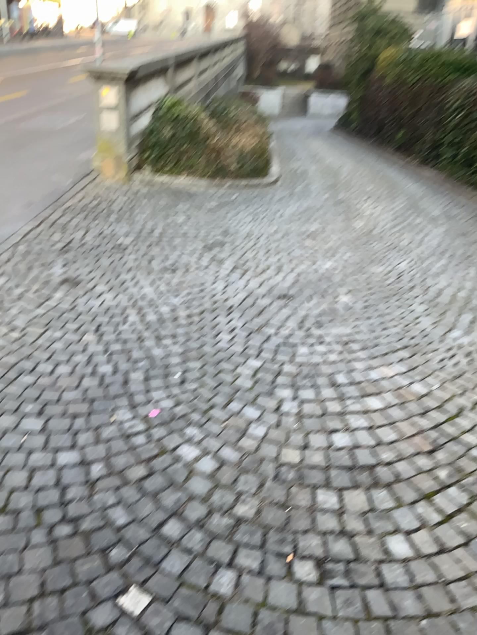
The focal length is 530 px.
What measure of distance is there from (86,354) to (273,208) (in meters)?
2.74

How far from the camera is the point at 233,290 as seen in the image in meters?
3.36

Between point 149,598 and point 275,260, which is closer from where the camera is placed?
point 149,598

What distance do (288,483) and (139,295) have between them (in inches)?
64.4

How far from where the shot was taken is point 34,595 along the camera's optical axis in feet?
5.04

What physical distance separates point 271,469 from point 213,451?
0.24 metres

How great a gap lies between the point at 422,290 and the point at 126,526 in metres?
2.56

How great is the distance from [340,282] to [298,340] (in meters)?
0.88

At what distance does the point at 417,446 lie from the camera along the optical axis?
2.15m

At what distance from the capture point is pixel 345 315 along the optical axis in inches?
124

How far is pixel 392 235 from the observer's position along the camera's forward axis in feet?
14.9

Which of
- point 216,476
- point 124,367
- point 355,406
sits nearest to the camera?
point 216,476

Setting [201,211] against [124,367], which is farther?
[201,211]

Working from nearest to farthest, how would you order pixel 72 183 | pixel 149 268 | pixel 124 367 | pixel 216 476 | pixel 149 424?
pixel 216 476 → pixel 149 424 → pixel 124 367 → pixel 149 268 → pixel 72 183

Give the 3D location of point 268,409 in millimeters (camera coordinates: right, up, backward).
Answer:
(136, -437, -2338)

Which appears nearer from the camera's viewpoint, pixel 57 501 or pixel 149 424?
pixel 57 501

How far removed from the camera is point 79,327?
2834 millimetres

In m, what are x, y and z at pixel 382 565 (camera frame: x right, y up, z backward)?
(0.46, -0.81, -1.67)

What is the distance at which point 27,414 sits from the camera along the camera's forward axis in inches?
88.0

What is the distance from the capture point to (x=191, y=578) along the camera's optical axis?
160 cm

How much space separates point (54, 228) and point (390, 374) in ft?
8.96

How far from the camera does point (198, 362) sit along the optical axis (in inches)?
103

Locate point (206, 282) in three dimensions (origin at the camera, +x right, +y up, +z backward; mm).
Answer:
(-203, 180, -3426)
